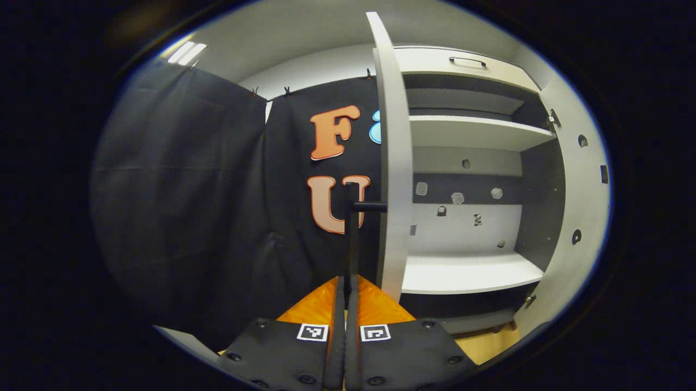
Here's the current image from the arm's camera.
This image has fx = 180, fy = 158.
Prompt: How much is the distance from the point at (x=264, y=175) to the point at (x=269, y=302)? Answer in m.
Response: 0.887 metres

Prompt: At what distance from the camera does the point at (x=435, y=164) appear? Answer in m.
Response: 0.516 metres

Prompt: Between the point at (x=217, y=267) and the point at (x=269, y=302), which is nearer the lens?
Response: the point at (x=217, y=267)

